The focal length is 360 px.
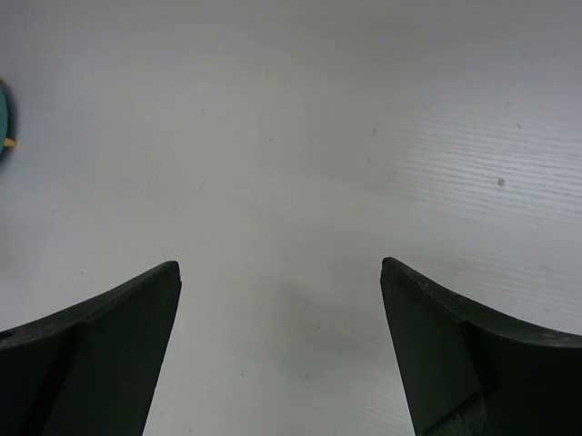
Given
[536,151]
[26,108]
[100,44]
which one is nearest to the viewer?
[536,151]

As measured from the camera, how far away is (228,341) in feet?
1.030

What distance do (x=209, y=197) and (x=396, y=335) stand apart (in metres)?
0.233

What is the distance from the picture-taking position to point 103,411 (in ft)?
0.292

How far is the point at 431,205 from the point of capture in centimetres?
25.0

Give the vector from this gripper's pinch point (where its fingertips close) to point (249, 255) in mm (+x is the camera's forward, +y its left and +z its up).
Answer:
(157, 31, -11)

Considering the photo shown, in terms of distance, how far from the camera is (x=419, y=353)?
0.104m

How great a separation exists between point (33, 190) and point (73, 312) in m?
0.421

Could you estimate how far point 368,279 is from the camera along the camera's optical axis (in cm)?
26.6

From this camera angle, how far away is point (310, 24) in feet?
0.940

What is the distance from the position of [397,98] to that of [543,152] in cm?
10.0

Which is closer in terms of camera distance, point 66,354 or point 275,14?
point 66,354

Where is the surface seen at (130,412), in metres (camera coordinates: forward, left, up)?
(0.103, 0.047, -0.056)

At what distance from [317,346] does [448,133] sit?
0.185 metres

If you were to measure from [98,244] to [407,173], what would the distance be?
1.047 feet

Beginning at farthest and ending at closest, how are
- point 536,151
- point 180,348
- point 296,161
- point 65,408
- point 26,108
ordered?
1. point 26,108
2. point 180,348
3. point 296,161
4. point 536,151
5. point 65,408

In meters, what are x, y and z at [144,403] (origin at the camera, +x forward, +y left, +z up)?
(0.112, 0.047, -0.058)

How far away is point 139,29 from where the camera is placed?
14.10 inches

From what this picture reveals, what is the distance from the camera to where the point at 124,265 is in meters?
0.364

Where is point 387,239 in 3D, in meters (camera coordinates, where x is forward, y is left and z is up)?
(0.261, -0.069, -0.014)

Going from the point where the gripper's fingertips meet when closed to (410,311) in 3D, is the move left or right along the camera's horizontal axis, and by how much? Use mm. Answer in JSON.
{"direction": "right", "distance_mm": 42}

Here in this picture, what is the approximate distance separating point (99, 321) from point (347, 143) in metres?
0.223

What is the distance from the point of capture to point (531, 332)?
72 mm

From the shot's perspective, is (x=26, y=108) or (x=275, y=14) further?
(x=26, y=108)

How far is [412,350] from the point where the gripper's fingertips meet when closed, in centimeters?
6.1

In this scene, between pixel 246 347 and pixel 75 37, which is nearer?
pixel 246 347

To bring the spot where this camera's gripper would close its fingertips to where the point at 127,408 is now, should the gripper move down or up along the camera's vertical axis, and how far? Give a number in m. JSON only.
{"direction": "down", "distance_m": 0.035}
